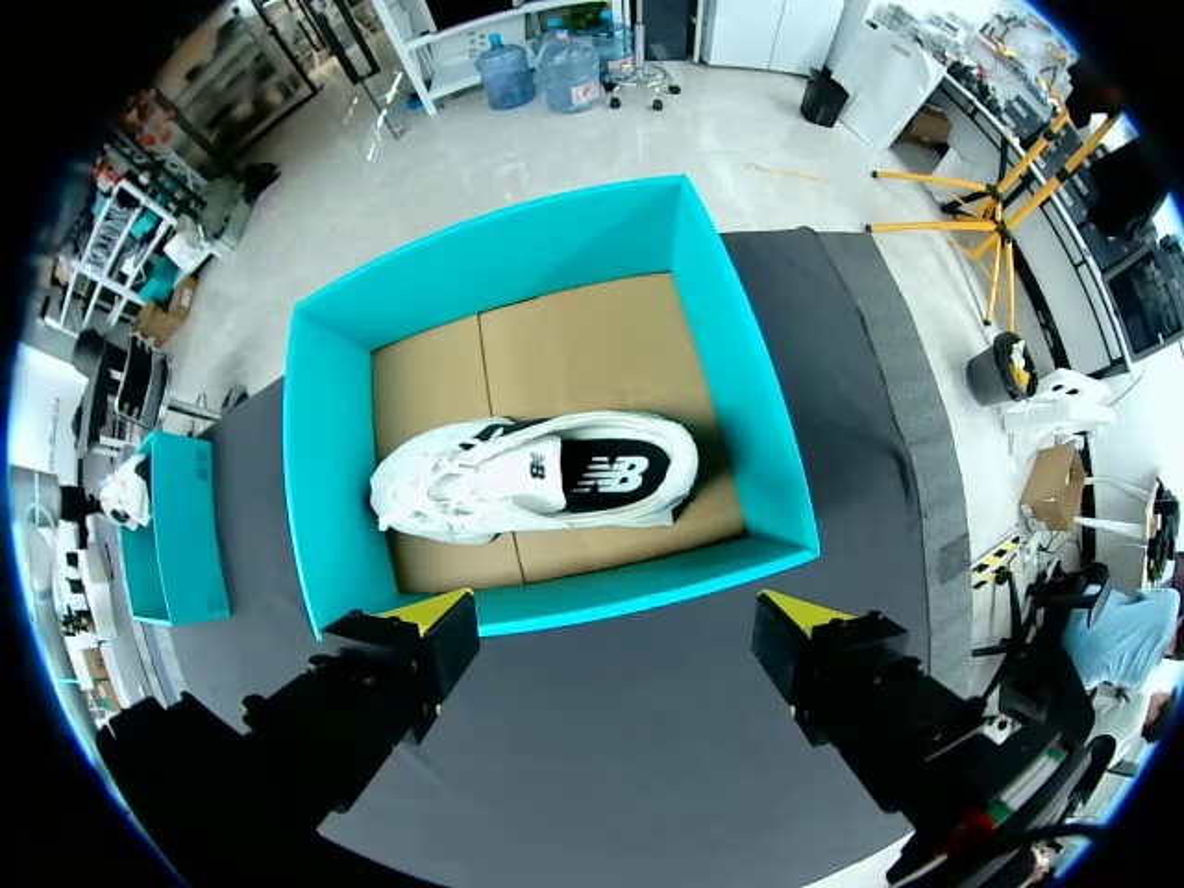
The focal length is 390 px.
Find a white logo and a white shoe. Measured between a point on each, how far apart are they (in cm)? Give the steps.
White logo: pixel (618, 476), depth ~ 30.6 cm
White shoe: pixel (467, 481), depth ~ 27.1 cm
Offset across the image ~ 11.2 cm
Depth offset = 30.6 - 27.1 = 3.5 cm
Total distance = sqrt(offset across the image**2 + depth offset**2) = sqrt(11.2**2 + 3.5**2) = 11.7 cm
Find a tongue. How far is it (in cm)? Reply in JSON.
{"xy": [524, 476], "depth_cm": 26.3}
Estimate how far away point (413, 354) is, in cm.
37.7
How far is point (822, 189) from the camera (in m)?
1.282
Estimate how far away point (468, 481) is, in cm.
27.1
